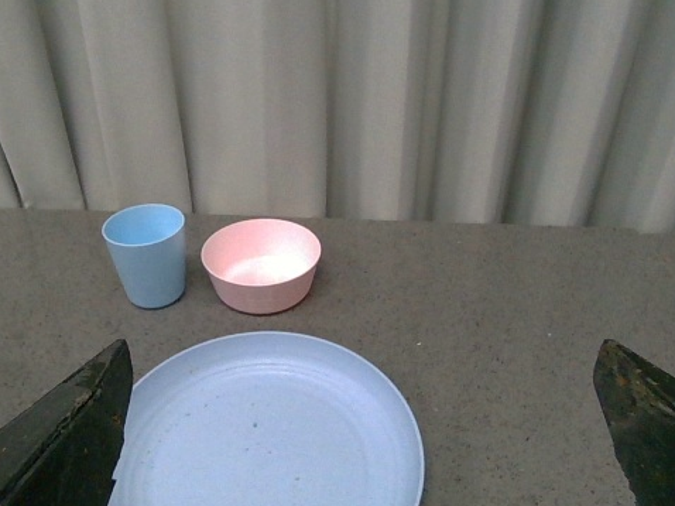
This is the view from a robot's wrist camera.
Prompt: What's the straight-line gap from fingertip to the plate @ column 263, row 454?
A: 5.4 inches B: 13.1 inches C: 8.4 inches
Response: B

